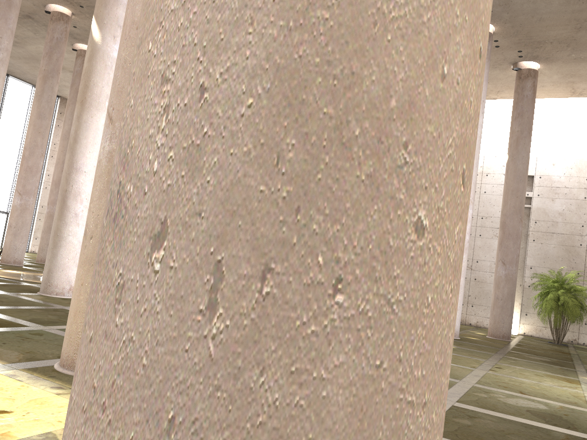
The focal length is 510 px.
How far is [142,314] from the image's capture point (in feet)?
2.73

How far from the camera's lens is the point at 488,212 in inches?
958

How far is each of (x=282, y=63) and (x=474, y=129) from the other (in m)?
0.44

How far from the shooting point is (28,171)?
65.3ft

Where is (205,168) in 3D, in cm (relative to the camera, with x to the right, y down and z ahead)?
(-14, -8, 82)

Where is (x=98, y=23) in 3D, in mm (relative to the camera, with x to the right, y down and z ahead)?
(-4704, -4760, 12288)

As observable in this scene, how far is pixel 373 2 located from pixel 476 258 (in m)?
25.0

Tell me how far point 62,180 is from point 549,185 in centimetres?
2056

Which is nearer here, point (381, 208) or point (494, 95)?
point (381, 208)

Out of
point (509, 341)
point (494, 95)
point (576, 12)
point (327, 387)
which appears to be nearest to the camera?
point (327, 387)

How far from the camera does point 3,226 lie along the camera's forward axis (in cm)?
3107

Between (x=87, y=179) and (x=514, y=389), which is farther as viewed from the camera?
(x=87, y=179)

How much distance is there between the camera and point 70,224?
466 inches

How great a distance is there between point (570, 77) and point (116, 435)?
23.1 meters

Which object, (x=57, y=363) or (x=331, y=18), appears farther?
(x=57, y=363)

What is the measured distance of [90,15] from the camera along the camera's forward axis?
20898mm

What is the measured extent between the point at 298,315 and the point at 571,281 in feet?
74.6

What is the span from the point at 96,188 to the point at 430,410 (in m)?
5.30

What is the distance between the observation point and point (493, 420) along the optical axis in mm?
6029

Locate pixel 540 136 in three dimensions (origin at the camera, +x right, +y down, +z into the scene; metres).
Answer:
(11.58, -3.93, 23.79)

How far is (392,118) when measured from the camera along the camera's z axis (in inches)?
33.2

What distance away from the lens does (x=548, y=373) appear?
11.1m

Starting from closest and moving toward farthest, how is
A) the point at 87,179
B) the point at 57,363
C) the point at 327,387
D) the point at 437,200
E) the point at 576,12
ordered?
the point at 327,387, the point at 437,200, the point at 57,363, the point at 87,179, the point at 576,12
